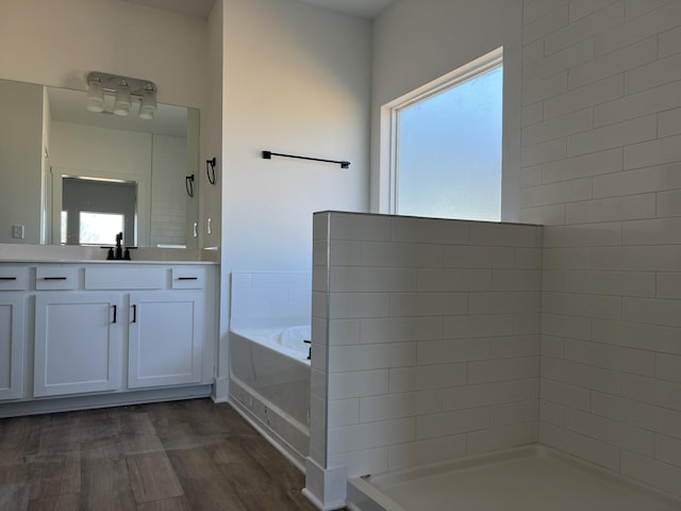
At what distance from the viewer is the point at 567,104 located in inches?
83.7

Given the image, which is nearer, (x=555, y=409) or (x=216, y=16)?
(x=555, y=409)

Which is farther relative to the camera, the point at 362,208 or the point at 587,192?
the point at 362,208

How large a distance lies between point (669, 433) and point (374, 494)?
1.00 meters

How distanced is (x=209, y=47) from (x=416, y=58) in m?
1.46

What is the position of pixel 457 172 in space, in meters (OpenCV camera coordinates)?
(0.69, -0.49, 3.12)

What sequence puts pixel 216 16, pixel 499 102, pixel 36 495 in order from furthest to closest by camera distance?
pixel 216 16
pixel 499 102
pixel 36 495

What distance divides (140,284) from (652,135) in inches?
104

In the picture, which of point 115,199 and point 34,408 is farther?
point 115,199

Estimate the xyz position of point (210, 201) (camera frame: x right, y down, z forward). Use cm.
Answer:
(-87, -36, 351)

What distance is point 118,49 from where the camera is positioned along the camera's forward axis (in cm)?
346

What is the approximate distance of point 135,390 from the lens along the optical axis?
3.06m

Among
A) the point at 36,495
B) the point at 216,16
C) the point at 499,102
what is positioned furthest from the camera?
the point at 216,16

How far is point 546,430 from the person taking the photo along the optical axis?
2193 millimetres

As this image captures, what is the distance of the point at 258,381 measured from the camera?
2777 millimetres

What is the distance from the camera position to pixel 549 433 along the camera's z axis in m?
2.18

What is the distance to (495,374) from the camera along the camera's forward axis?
213 centimetres

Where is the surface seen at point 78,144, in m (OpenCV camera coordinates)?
(-1.70, -0.72, 3.39)

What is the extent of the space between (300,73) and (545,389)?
2490mm

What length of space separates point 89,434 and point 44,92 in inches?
83.9

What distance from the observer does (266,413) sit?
2.59m

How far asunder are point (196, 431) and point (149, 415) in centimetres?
41

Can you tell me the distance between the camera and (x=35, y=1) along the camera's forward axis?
325 centimetres
